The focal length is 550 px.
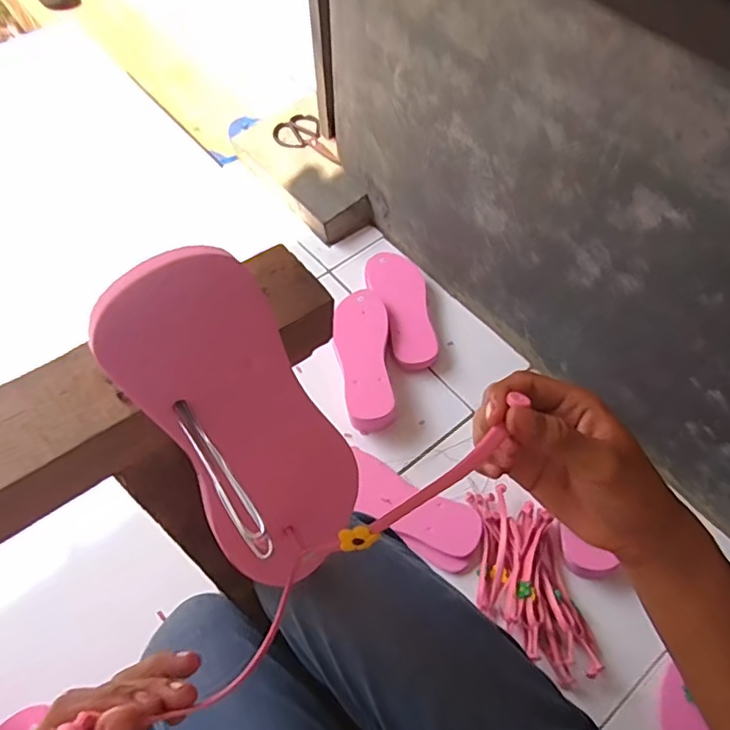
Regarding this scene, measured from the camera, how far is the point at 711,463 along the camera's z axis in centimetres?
72.1

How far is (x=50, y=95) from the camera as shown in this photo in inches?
61.44

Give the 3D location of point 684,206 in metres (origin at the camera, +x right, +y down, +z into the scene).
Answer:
(0.331, -0.165, 0.571)

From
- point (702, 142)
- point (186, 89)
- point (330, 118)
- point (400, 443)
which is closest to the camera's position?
point (702, 142)

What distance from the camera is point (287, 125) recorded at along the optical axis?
116.5cm

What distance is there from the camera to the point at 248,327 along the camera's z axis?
0.263 m

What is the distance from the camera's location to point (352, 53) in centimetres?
86.4

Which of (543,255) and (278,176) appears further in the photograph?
(278,176)

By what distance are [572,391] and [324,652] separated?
0.287 m

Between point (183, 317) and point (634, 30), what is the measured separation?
1.712 ft

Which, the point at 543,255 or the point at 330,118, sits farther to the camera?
the point at 330,118

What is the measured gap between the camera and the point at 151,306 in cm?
23.2

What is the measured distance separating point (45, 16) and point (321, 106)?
4.300 feet

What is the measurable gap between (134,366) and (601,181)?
1.914 feet

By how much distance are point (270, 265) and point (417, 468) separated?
58.9 cm

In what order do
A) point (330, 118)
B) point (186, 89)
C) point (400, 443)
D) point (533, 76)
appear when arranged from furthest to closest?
point (186, 89)
point (330, 118)
point (400, 443)
point (533, 76)

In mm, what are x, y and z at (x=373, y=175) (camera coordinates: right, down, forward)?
(15, -346, 1007)

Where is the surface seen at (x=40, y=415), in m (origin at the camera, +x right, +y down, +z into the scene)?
(-0.154, 0.024, 0.262)

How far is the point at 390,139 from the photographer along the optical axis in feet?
2.997

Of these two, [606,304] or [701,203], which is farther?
[606,304]

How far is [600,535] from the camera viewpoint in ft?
1.090

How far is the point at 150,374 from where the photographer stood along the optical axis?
0.806 ft

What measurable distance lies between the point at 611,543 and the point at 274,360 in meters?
0.231
